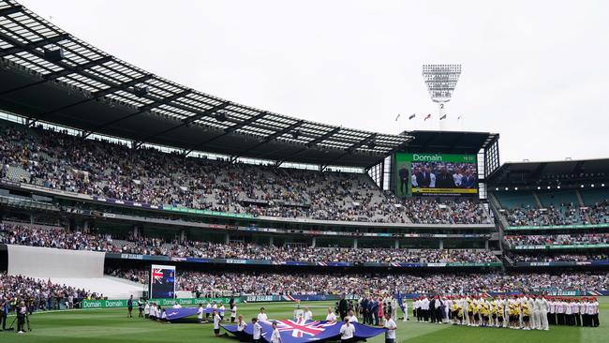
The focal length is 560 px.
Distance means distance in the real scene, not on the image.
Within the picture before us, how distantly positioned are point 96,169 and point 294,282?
2951 cm

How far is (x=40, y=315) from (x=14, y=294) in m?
4.04

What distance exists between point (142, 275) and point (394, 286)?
34.8m

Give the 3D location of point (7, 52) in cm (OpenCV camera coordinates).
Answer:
(-2649, -1067, 5000)

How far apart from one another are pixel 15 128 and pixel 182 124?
1935cm

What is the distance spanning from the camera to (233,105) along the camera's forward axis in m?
68.4

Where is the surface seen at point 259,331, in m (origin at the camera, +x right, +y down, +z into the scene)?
(-1.96, 6.89, 24.14)

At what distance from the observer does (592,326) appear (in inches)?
1257

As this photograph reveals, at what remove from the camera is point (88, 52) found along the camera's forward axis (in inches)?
2053

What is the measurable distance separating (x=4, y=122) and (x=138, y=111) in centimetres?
1490

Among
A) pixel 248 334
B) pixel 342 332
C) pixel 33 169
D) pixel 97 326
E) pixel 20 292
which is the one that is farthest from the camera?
pixel 33 169

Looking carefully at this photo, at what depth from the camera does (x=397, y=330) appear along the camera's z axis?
3078cm

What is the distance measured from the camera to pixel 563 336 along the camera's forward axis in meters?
26.9

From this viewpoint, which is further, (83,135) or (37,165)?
(83,135)

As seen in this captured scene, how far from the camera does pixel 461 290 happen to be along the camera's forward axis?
75812mm

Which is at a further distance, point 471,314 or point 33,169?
point 33,169

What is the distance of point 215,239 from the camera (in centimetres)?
7994

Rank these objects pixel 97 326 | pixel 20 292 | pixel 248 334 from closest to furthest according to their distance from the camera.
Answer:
pixel 248 334 → pixel 97 326 → pixel 20 292

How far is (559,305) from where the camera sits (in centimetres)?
3306

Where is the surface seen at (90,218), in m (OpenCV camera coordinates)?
(-24.26, 5.36, 63.44)

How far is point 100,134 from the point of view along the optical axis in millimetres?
76250

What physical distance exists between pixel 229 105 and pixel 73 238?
23.4 metres
